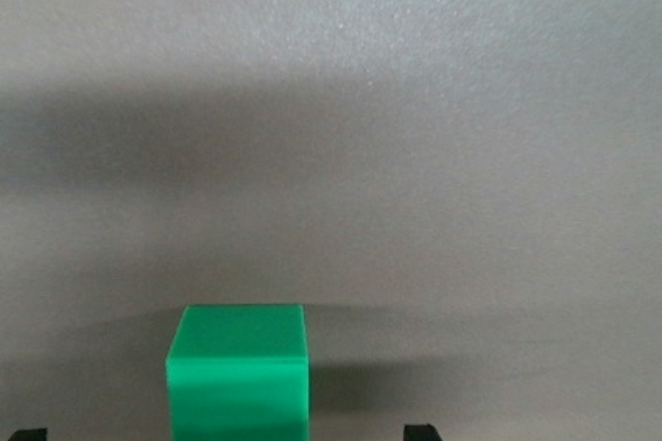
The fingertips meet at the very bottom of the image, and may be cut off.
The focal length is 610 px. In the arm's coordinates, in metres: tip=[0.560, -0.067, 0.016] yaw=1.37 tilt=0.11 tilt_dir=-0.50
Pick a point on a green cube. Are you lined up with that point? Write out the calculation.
Green cube: at (240, 413)
Where the gripper would land: (227, 437)
Error right in the image: about 0.005 m
Error up in the image: about 0.014 m
Image right, in the arm's axes = (cos(yaw), sin(yaw)) = (cos(1.37), sin(1.37)) = (0.199, 0.980)
Image up, in the arm's axes = (-sin(yaw), cos(yaw)) = (-0.980, 0.199)
Move = error right * image right + error up * image up = 0.005 * (0.199, 0.980) + 0.014 * (-0.980, 0.199) = (-0.013, 0.008) m
Goal = tip + move = (0.560, -0.067) + (-0.013, 0.008) = (0.547, -0.059) m
Distance to move = sqrt((-0.013)^2 + 0.008^2) = 0.015 m
Lined up (within 0.02 m)? 0.015 < 0.02, so yes
